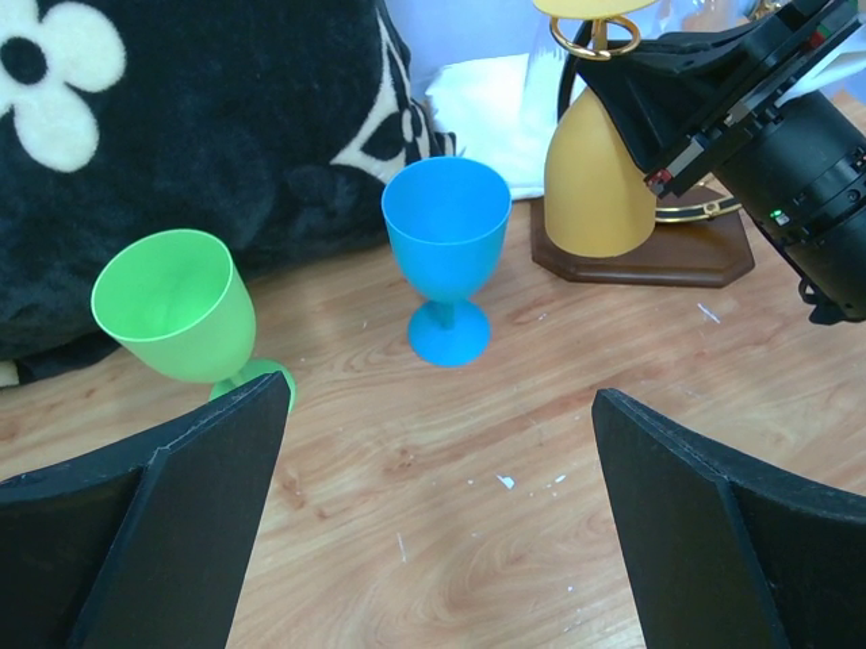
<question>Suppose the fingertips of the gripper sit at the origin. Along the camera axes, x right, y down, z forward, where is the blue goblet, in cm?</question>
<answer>(0.5, -11.0, 24.3)</answer>
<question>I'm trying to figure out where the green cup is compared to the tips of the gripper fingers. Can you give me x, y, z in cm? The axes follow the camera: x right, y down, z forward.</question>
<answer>(-18.9, -4.0, 21.8)</answer>
